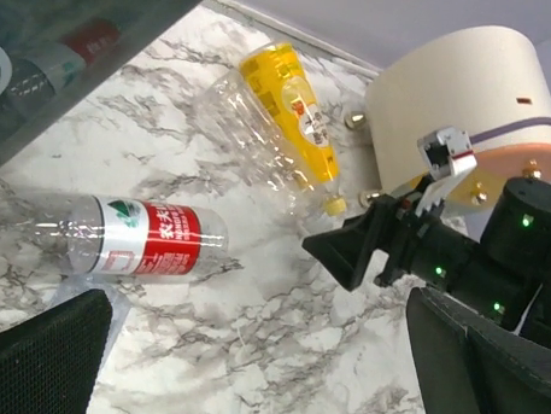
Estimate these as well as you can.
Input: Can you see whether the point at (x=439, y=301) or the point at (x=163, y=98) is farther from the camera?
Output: The point at (x=163, y=98)
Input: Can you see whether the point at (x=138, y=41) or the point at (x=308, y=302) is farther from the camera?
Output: The point at (x=308, y=302)
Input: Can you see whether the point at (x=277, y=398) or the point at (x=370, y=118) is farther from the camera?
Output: The point at (x=370, y=118)
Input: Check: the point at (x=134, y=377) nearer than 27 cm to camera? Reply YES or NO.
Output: NO
